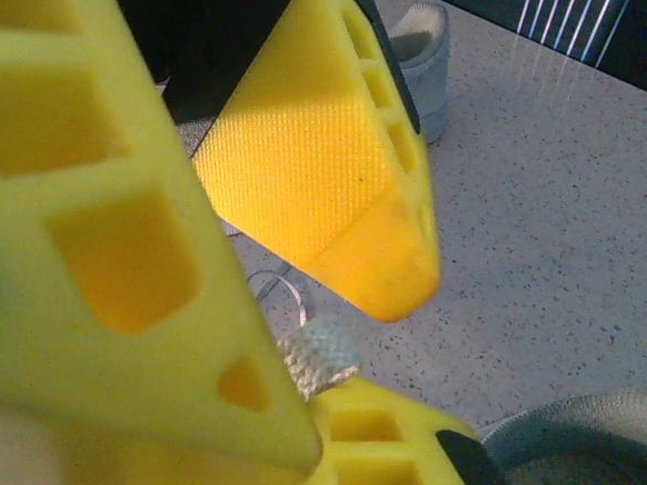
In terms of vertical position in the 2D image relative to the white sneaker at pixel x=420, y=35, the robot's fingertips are further down.
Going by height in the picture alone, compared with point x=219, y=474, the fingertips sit higher.
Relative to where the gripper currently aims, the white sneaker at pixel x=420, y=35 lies 11 cm right and 5 cm up.
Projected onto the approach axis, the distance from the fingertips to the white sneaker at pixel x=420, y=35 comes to 34 cm.
